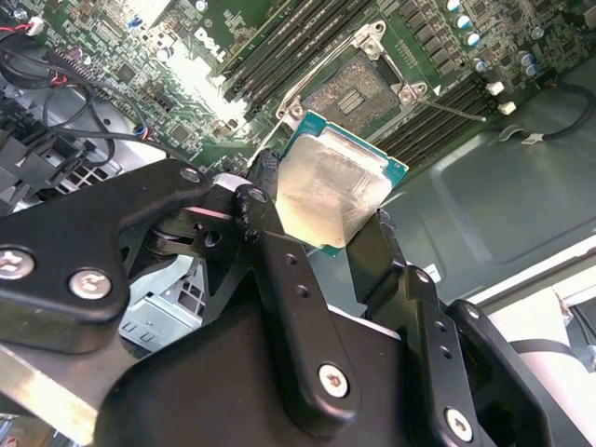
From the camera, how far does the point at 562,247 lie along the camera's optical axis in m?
0.188

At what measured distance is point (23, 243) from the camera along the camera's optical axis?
0.198 feet

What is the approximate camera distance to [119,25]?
26.0 cm

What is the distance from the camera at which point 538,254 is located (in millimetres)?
197

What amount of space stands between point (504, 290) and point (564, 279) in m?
0.029

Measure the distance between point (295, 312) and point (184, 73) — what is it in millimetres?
258

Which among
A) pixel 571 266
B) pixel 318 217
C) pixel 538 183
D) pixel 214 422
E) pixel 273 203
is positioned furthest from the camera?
pixel 538 183

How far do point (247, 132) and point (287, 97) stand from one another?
0.147 ft

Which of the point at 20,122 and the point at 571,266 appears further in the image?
the point at 20,122

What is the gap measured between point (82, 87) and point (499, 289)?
0.320 metres

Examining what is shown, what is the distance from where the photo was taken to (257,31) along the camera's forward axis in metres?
0.260

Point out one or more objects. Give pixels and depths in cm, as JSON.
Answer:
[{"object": "cpu", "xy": [331, 192], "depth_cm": 14.2}]

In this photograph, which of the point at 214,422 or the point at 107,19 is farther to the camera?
the point at 107,19

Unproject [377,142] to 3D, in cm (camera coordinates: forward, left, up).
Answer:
(30.8, -6.8, 6.6)

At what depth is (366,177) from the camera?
0.138 m

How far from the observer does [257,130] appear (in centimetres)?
30.4

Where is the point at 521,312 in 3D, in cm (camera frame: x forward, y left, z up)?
(36.3, -22.4, -9.0)

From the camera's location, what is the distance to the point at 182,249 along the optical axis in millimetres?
102
